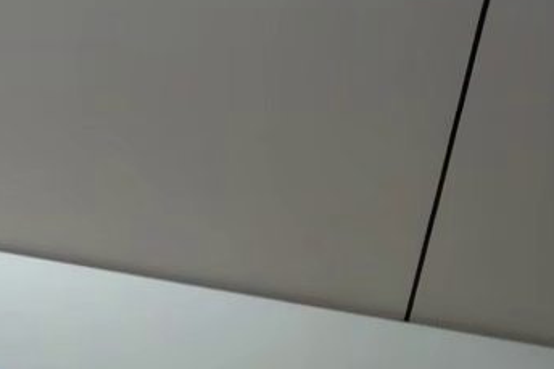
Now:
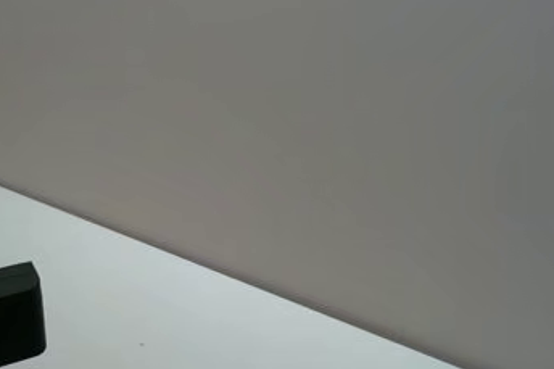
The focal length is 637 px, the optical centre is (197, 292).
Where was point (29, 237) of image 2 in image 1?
out of view
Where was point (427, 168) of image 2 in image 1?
[17, 105]
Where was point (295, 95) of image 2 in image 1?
out of view
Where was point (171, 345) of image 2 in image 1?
out of view
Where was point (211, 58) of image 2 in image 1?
out of view
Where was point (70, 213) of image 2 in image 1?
out of view
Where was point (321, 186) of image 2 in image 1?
out of view
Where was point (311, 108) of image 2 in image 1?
out of view
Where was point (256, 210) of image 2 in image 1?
out of view
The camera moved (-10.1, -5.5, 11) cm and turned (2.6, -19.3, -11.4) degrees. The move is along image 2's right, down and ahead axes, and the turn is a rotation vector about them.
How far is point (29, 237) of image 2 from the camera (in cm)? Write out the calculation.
Same point in image 1: out of view, so can't triangulate
Estimated depth ≈ 65.4 cm
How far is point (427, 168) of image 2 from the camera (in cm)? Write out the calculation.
Same point in image 1: (17, 105)
Lens distortion: small
Without the rotation = (17, 105) rotated by (-2.6, 19.3, 11.4) degrees = (271, 131)
Disparity in x = 271 − 427 = -156 px
Pixels from centre = 271 − 197 = 74 px
Depth = (focal length × move right − pixels from centre × move ahead) / disparity = (637 × (-10.1) − 74 × 11) / (-156) = (-6433.7 − 814) / (-156) = -7247.7 / (-156) = 46.5 cm
